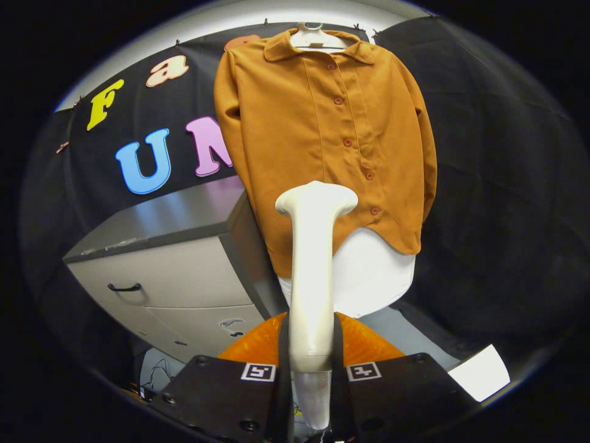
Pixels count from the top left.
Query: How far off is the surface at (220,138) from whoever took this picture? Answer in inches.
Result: Close to 31.1 inches.
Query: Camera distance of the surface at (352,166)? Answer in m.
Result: Approximately 0.359 metres.
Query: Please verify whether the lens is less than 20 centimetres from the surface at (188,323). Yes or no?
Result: No
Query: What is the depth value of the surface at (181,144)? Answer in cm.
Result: Approximately 75.1 centimetres.
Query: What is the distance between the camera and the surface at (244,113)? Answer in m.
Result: Its depth is about 0.306 metres.
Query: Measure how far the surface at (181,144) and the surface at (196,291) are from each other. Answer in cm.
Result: I get 78.4 centimetres.
